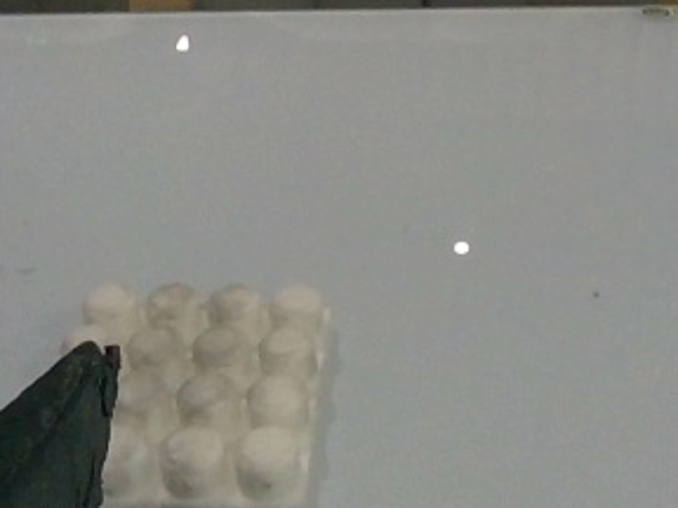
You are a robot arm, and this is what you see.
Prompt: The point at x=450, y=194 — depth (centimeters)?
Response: About 61.3 centimeters.

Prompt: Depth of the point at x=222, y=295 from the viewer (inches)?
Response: About 20.5 inches.

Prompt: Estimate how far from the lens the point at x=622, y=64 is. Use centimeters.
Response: About 76.0 centimeters.

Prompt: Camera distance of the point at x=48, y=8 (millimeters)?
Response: About 990 millimeters.

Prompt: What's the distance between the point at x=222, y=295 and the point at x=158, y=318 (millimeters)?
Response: About 36 millimeters.

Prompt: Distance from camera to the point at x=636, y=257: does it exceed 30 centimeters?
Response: Yes.

